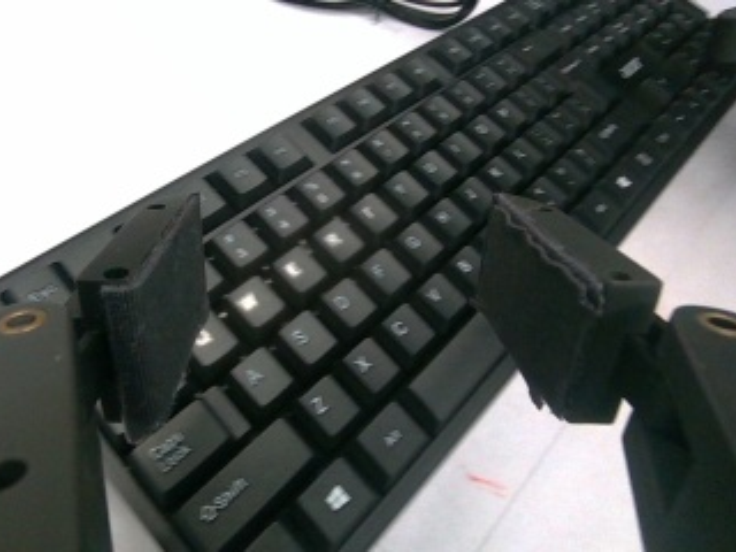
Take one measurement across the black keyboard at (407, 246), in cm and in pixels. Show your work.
True size: about 13.2 cm
Edge pixels: (326, 99), (491, 396)
Size in the image = sqrt((491 - 326)^2 + (396 - 99)^2) = 340 px
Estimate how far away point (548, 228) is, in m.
0.094
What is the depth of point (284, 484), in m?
0.133
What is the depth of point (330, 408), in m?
0.145
